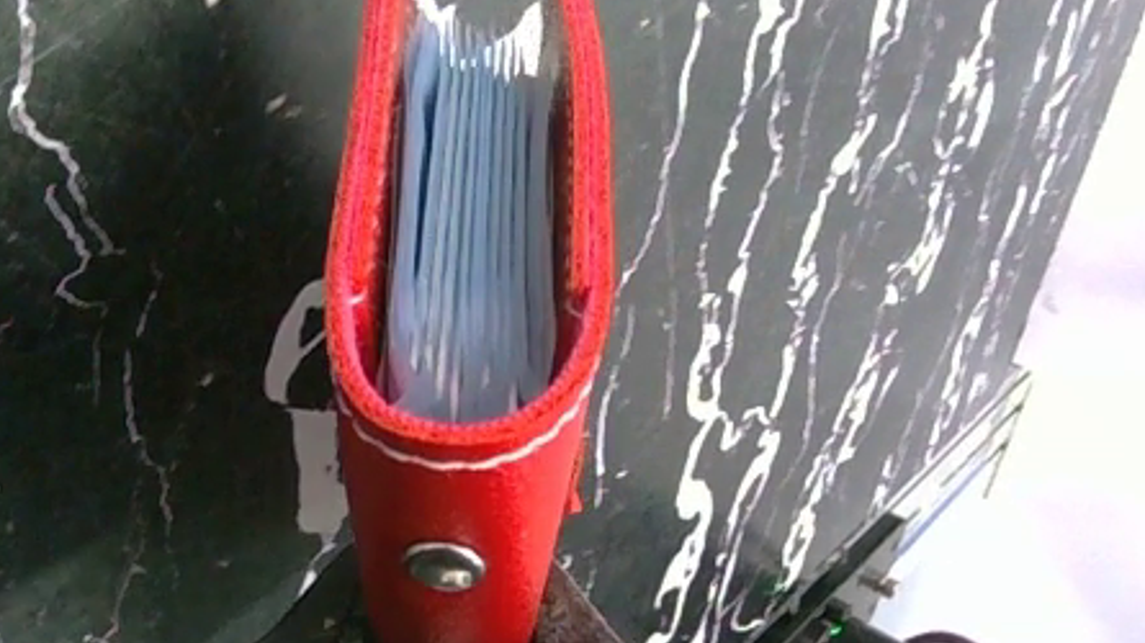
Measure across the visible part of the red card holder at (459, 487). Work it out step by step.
True size ≈ 1.9 cm
Edges: (338, 417), (581, 447)
Apparent size = √((581 - 338)² + (447 - 417)²) = 245 px
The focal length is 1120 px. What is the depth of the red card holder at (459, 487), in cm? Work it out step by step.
Distance from the camera = focal length · true size / apparent size = 1120 · 1.9 / 245 = 8.7 cm
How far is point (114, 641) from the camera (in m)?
0.162
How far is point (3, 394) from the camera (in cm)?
13.1
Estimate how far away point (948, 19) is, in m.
0.322
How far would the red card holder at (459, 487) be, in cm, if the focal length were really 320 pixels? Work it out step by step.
Distance from the camera = focal length · true size / apparent size = 320 · 1.9 / 245 = 2.5 cm
